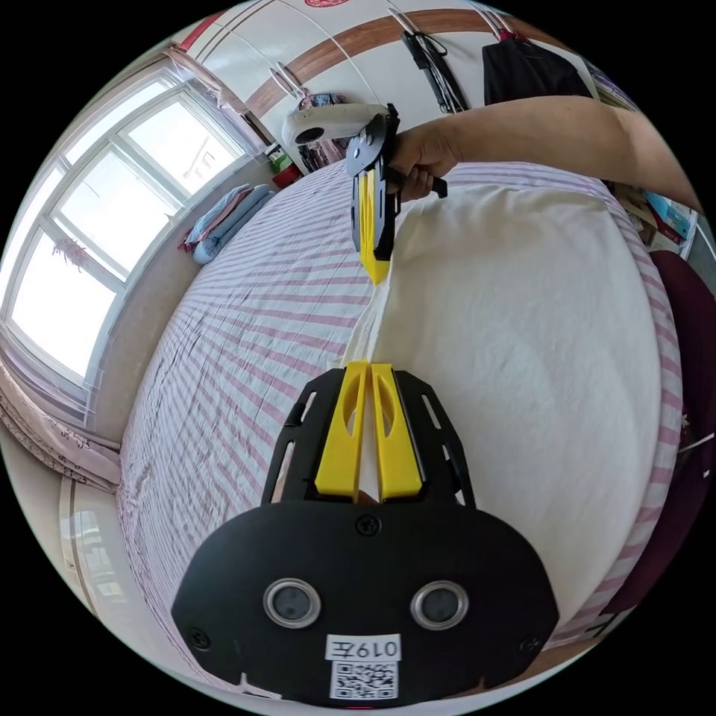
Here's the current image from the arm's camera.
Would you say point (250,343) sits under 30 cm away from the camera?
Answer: No
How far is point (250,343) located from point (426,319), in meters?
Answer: Roughly 0.49 m
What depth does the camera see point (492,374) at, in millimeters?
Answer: Roughly 240 mm
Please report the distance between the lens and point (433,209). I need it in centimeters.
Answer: Roughly 42 cm
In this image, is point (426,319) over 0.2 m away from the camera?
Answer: Yes
